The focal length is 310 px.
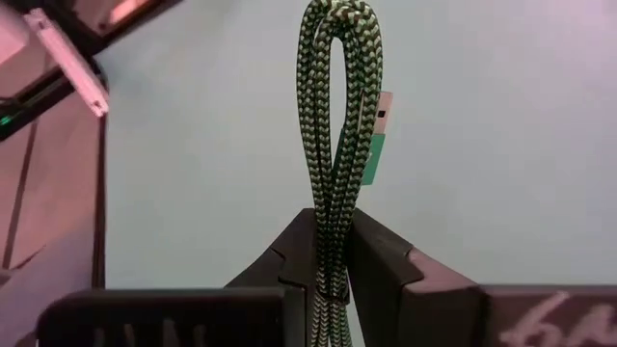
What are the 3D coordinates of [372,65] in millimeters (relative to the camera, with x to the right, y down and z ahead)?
(16, -26, 75)

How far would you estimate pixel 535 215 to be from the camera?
179 mm

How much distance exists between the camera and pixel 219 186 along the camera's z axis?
0.286 m

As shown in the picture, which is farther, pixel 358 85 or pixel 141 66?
pixel 141 66

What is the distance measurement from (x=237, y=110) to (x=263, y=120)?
39 millimetres

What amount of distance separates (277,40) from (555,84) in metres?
0.263

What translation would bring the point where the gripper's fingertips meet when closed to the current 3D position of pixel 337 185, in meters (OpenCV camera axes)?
(-0.002, -0.015, -0.022)

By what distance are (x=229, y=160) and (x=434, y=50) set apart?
20.4 cm

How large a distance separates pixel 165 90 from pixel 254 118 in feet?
0.534

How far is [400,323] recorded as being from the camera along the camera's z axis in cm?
6.0

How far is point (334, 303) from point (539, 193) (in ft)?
0.520

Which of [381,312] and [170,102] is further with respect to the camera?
[170,102]

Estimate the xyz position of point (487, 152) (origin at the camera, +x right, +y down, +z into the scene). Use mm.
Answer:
(120, -12, 206)

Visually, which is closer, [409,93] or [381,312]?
[381,312]

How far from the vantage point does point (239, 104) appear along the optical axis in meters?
0.326

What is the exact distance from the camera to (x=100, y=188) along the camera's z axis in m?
0.357

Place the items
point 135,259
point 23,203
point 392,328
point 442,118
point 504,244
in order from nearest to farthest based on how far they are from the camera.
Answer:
point 392,328 → point 504,244 → point 442,118 → point 135,259 → point 23,203

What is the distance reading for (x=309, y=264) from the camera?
0.223 feet

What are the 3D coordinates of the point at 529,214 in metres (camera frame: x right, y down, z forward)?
(0.130, 0.025, 0.180)

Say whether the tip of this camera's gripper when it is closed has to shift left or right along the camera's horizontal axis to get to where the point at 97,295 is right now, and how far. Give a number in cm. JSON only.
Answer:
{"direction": "left", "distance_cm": 3.4}

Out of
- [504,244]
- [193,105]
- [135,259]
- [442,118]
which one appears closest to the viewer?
[504,244]

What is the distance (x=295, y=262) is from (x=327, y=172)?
31 mm

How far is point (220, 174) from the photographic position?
0.292 m

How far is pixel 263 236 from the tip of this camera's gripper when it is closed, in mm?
145

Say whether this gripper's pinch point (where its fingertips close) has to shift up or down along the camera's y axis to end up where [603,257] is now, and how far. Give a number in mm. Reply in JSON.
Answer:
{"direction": "down", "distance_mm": 26}

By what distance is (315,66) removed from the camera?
8.1 centimetres

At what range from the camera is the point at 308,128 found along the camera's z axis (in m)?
0.087
